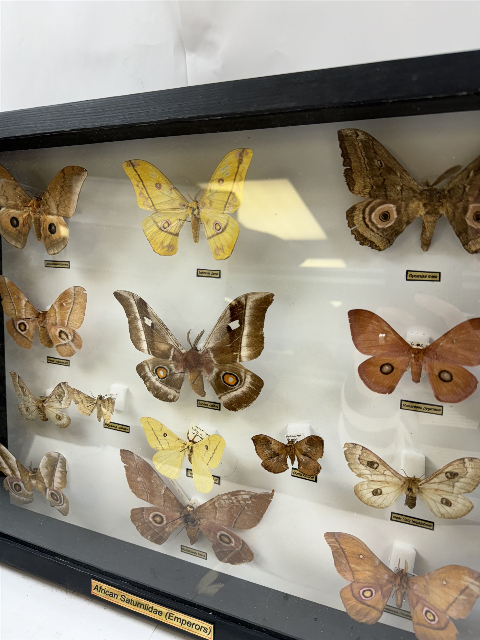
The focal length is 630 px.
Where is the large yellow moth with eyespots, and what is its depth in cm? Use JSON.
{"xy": [194, 210], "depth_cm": 46.6}
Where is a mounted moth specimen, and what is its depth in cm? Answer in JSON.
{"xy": [205, 359], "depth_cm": 47.5}
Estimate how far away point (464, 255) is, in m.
0.40
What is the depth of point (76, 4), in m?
0.56
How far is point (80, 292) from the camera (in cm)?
52.3
